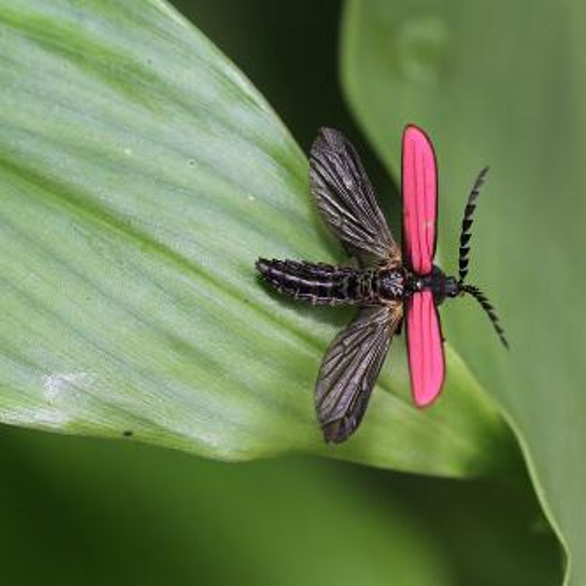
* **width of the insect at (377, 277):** 16 millimetres.
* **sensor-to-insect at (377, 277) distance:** 81 millimetres.
